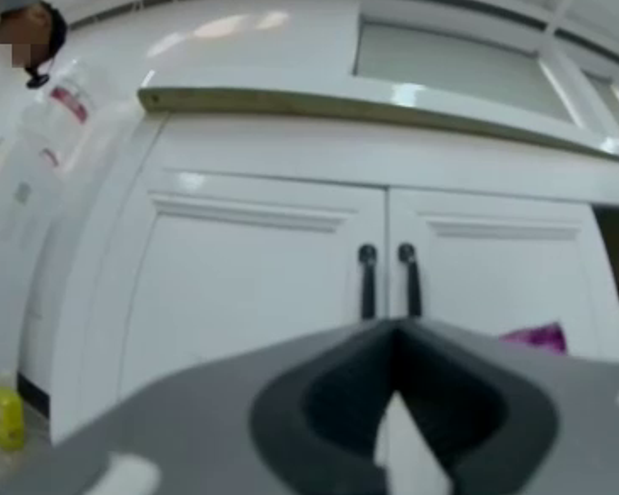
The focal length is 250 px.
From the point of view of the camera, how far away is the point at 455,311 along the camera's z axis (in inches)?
8.19

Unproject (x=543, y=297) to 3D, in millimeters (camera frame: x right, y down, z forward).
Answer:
(231, 66, 194)

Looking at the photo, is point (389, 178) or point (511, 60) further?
point (511, 60)

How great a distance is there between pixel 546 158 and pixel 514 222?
0.137 m

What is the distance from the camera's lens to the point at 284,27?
1216 millimetres

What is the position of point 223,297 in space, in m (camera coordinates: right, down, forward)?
(-0.078, 0.045, 0.241)

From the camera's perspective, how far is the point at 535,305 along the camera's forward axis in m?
0.194

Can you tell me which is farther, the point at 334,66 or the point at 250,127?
the point at 334,66

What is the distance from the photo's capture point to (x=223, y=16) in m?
1.360

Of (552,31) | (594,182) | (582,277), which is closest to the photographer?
(582,277)

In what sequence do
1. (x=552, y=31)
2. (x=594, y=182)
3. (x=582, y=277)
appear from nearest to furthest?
1. (x=582, y=277)
2. (x=594, y=182)
3. (x=552, y=31)

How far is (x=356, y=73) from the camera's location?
4.102 ft

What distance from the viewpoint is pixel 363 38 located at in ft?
4.518

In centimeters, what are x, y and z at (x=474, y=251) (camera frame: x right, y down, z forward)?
(16.2, 1.0, 22.2)

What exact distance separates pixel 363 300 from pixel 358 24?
1862mm

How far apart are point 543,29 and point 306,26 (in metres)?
2.039

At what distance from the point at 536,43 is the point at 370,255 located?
2572mm

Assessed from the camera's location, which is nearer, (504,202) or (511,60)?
(504,202)

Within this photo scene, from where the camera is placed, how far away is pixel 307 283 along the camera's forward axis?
0.235 meters

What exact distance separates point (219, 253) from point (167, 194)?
0.096 metres

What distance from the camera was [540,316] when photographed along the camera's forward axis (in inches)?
7.47

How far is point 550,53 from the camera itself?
103.4 centimetres

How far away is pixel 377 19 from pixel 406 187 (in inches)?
80.45
